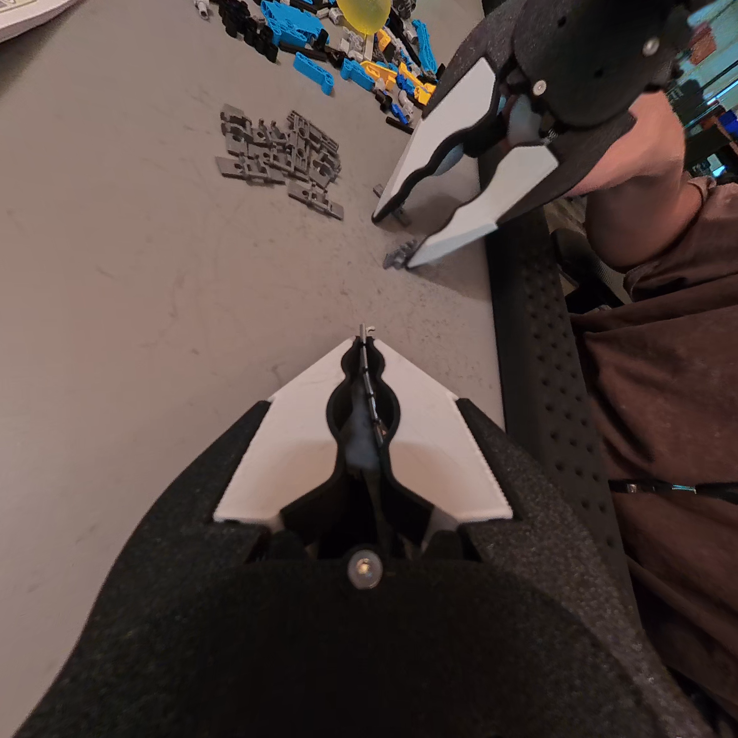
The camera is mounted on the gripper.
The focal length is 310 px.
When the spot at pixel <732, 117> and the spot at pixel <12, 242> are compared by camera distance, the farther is the spot at pixel <732, 117>.
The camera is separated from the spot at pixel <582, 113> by 6 inches.
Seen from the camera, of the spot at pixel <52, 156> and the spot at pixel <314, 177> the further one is the spot at pixel <314, 177>.
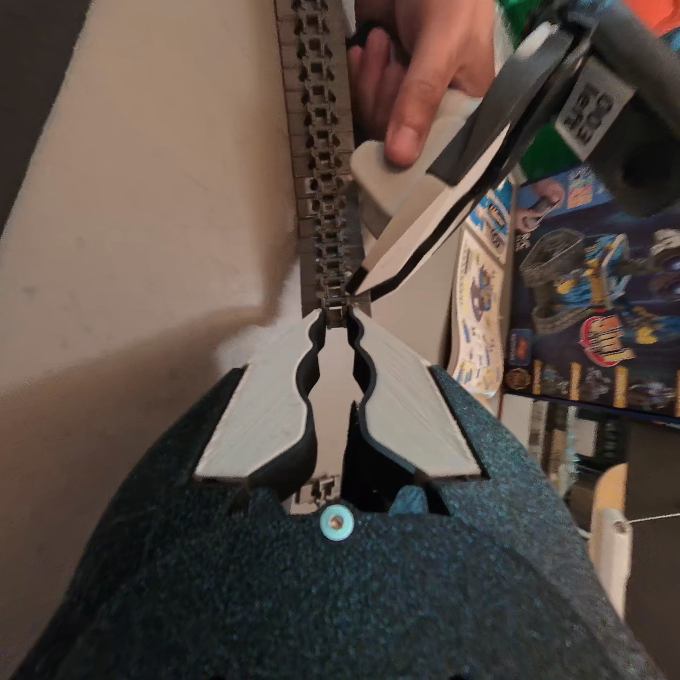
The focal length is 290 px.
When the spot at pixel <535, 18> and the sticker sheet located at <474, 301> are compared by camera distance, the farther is the sticker sheet located at <474, 301>.
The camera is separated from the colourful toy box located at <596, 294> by 14 inches.
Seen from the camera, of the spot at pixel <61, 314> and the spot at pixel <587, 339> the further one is the spot at pixel <587, 339>.
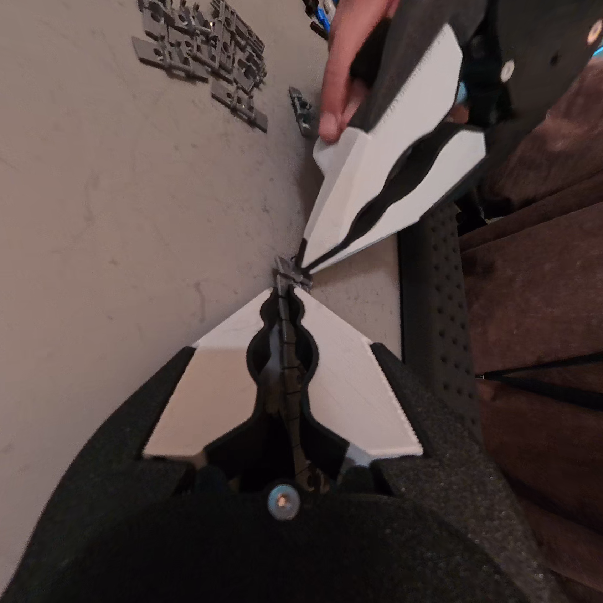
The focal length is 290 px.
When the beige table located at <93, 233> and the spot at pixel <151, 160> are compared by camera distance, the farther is the spot at pixel <151, 160>.
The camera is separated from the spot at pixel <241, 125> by 7 inches.
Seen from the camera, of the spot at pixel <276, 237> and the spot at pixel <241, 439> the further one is the spot at pixel <276, 237>.
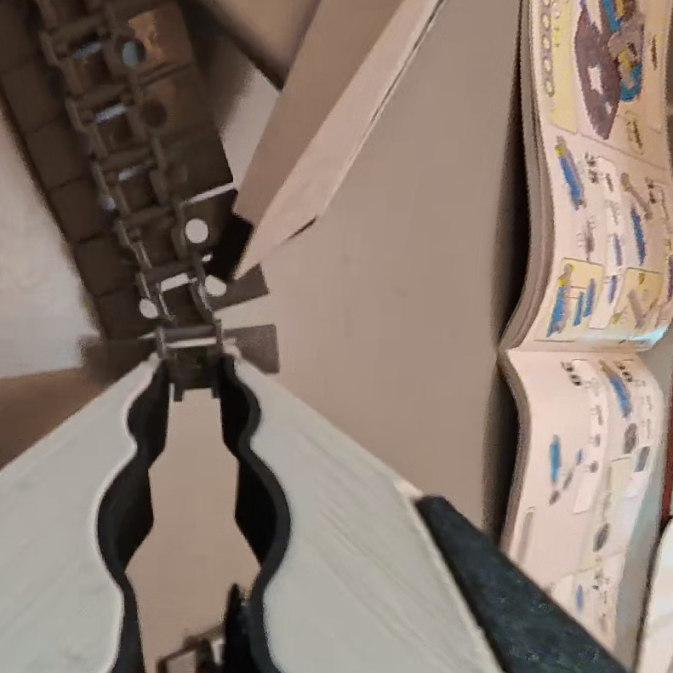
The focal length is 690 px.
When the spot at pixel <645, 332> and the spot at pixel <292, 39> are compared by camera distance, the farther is the spot at pixel <645, 332>.
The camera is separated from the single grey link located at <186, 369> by 6 inches.
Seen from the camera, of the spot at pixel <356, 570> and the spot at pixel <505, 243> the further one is the spot at pixel <505, 243>.
